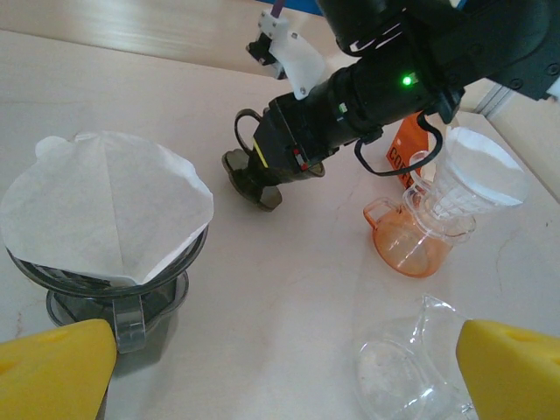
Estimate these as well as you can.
distance from pixel (170, 71) to pixel (399, 31) (m): 0.472
real distance pixel (113, 184) to pixel (35, 383) (m): 0.164
pixel (399, 31) range from camera (m): 0.231
pixel (413, 316) depth value (m): 0.426
depth to pixel (35, 383) (m): 0.067
